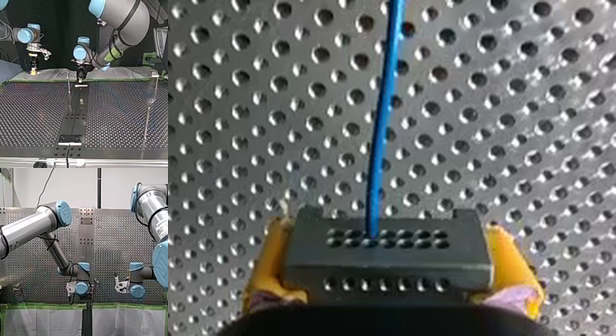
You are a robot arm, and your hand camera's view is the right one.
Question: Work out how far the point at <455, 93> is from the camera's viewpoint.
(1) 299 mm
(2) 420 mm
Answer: 1

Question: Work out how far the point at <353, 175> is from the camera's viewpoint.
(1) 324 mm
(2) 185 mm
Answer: 1

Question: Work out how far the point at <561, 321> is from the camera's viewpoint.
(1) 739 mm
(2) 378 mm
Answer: 2

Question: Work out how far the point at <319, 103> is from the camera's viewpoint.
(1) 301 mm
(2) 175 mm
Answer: 1

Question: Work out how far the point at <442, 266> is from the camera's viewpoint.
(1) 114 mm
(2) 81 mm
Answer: 1

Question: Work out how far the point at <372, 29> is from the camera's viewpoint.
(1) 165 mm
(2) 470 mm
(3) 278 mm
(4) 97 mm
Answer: 3

